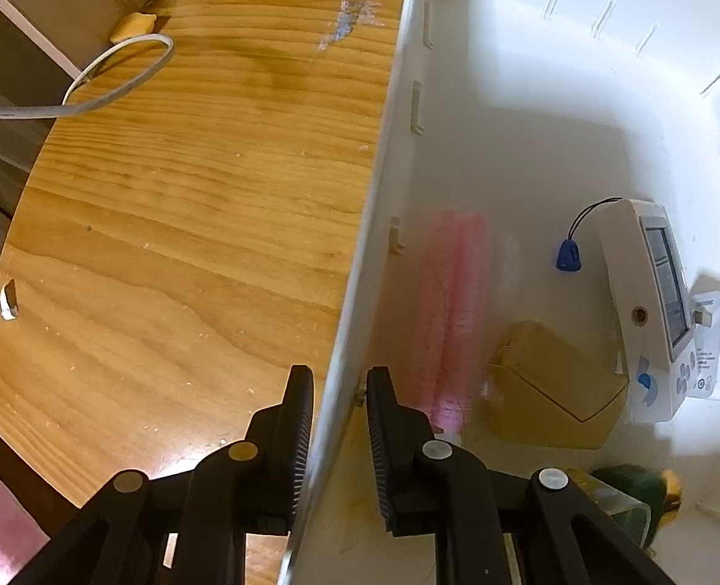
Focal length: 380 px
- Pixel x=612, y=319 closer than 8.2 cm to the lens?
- no
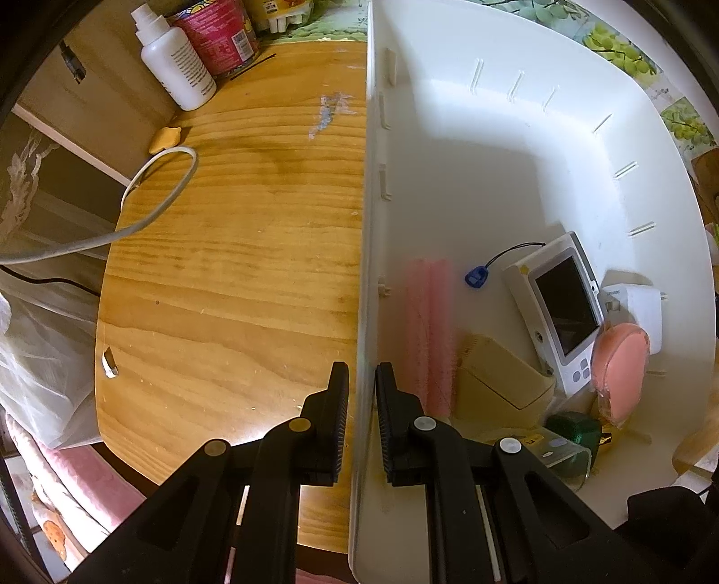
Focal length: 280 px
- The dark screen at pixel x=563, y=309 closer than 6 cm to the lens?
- no
